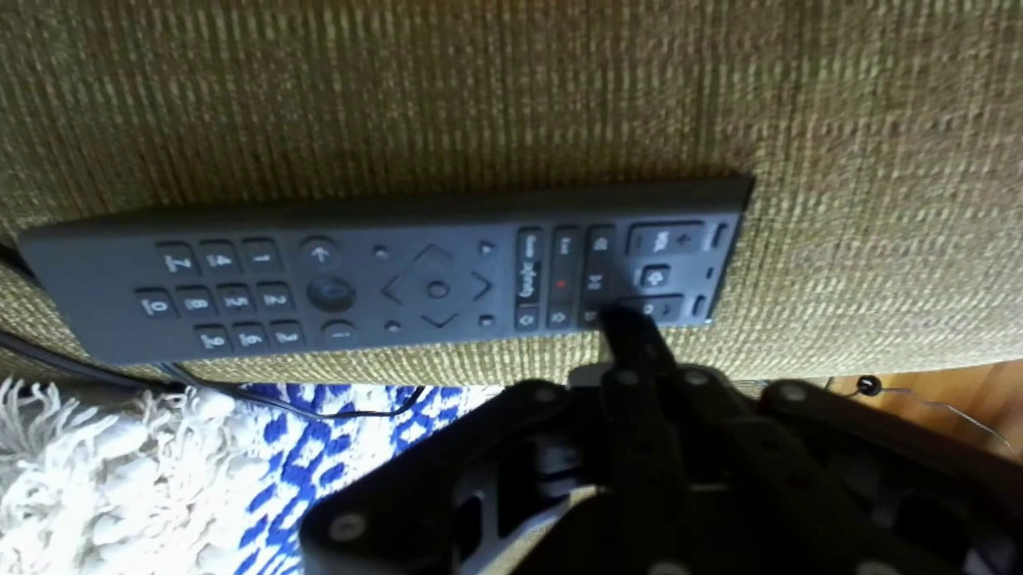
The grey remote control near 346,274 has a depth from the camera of 14.6 centimeters.
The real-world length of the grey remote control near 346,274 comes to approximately 16.8 centimeters.
